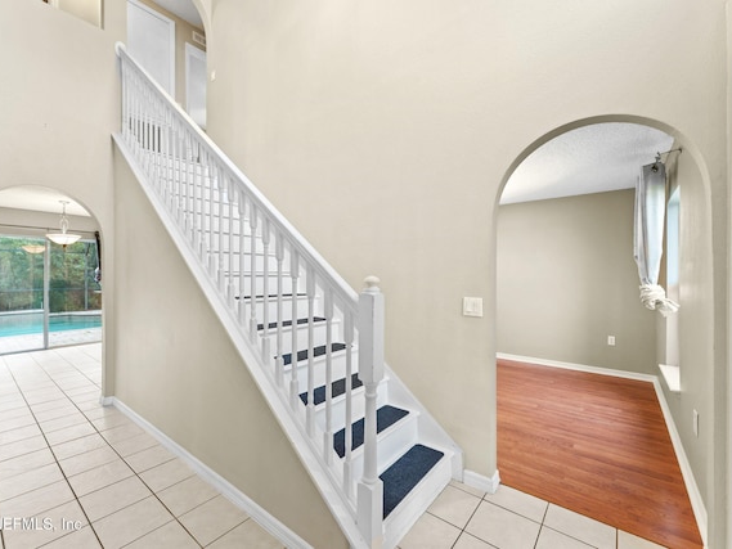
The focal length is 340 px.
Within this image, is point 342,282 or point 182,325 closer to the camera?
point 342,282

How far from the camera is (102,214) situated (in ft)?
10.0

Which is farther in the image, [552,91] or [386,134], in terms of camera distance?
[386,134]

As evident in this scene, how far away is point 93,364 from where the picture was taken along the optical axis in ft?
15.6

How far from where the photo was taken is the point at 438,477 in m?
1.99

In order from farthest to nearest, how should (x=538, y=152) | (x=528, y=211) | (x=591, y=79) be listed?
1. (x=528, y=211)
2. (x=538, y=152)
3. (x=591, y=79)

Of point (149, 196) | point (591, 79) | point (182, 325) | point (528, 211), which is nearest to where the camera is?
point (591, 79)

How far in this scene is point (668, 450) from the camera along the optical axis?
2.65 meters

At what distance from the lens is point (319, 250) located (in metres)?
2.82

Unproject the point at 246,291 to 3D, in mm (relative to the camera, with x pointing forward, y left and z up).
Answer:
(2646, 963, -133)

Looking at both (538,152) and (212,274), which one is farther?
(538,152)

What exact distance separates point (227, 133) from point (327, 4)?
5.41 ft

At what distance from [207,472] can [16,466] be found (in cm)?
137

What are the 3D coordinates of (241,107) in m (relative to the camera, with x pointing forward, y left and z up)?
(3.48, 1.32, 1.77)

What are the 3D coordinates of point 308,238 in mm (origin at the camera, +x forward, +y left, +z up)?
(2878, 506, 312)

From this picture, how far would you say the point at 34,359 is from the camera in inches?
197

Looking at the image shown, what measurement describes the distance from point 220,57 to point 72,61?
1404mm

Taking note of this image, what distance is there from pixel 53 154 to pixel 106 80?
93cm

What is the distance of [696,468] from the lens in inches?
82.6

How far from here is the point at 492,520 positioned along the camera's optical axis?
1821mm

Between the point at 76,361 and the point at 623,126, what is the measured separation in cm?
721

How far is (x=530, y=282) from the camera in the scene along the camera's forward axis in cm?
529

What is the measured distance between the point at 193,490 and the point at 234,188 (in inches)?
72.7
